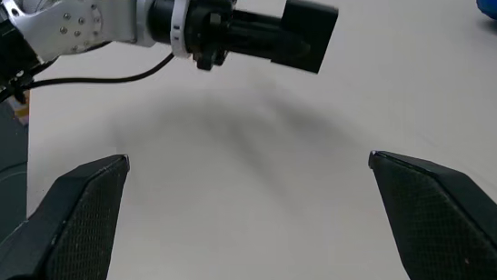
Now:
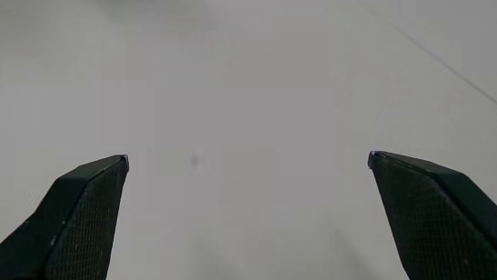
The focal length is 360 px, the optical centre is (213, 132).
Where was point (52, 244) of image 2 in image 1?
on the gripper
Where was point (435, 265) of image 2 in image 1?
on the gripper
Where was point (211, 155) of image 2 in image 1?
out of view
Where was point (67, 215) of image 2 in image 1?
on the gripper
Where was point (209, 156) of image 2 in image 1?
out of view
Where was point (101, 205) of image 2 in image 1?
on the gripper
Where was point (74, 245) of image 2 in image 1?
on the gripper
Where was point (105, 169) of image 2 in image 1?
on the gripper
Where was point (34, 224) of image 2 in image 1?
on the gripper
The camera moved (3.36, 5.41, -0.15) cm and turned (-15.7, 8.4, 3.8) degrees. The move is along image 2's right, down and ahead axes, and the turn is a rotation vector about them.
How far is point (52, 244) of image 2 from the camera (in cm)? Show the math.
Same point in image 1: it moves with the camera, so can't triangulate
Depth ~ 6.0 cm
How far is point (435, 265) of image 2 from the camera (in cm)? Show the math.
Same point in image 1: it moves with the camera, so can't triangulate
Depth ~ 7.2 cm
